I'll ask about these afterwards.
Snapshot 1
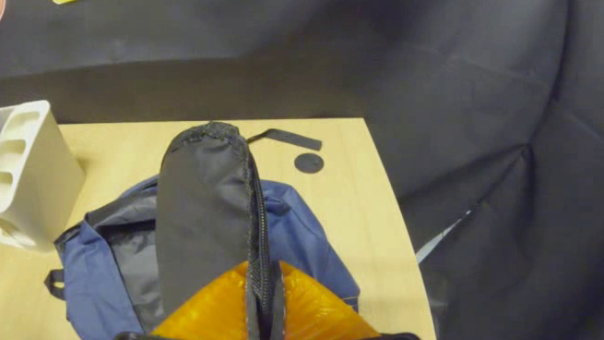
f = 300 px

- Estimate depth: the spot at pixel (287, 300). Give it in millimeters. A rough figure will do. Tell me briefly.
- About 108 millimetres from the camera.
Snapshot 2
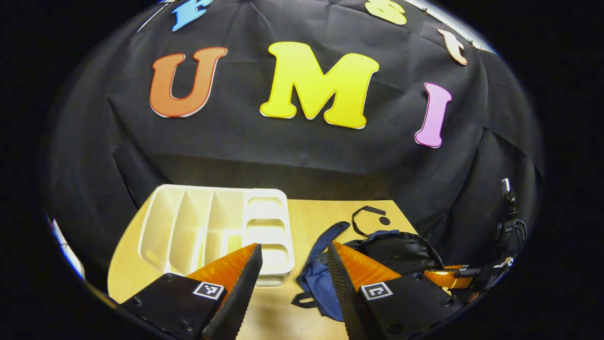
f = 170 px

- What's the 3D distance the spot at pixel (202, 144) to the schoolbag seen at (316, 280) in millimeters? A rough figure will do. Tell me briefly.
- 569 millimetres or so.
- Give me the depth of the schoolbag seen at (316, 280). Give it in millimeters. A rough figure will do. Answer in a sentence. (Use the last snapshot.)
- I'd estimate 324 millimetres.
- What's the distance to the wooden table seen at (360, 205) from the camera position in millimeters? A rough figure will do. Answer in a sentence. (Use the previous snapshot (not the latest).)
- The camera is 510 millimetres from the wooden table seen at (360, 205).
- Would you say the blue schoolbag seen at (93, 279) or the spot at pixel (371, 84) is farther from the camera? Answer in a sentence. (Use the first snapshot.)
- The spot at pixel (371, 84) is the farther one.
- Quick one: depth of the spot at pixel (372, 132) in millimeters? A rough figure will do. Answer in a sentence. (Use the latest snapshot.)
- It's roughly 531 millimetres from the lens.
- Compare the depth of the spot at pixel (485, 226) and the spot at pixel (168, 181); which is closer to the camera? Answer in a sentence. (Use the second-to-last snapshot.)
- The spot at pixel (168, 181) is closer.
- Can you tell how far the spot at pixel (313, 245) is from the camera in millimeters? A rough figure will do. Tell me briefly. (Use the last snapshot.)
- Depth: 454 millimetres.
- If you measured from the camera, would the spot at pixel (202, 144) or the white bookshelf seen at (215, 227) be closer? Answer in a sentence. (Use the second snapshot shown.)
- The white bookshelf seen at (215, 227) sits closer.
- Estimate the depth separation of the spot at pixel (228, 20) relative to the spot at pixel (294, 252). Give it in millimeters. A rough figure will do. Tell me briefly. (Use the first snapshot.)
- About 84 millimetres.
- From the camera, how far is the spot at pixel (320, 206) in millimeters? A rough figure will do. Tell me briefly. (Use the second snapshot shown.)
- 643 millimetres or so.
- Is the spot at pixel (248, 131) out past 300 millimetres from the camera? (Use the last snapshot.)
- Yep
